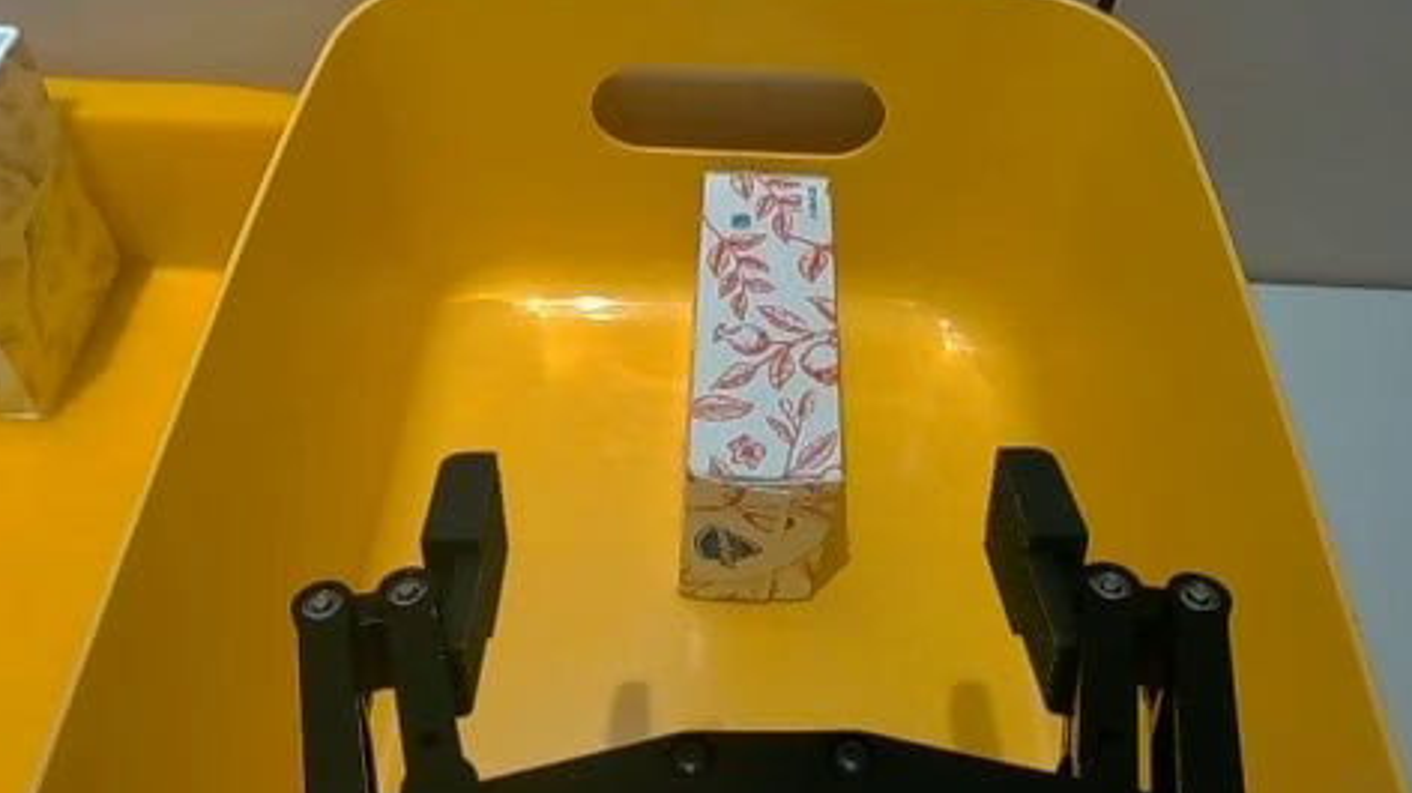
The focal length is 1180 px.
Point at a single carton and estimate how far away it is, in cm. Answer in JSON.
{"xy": [767, 375], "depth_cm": 28.4}
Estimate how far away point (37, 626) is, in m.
0.307
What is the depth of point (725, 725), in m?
0.300
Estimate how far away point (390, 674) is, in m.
0.143
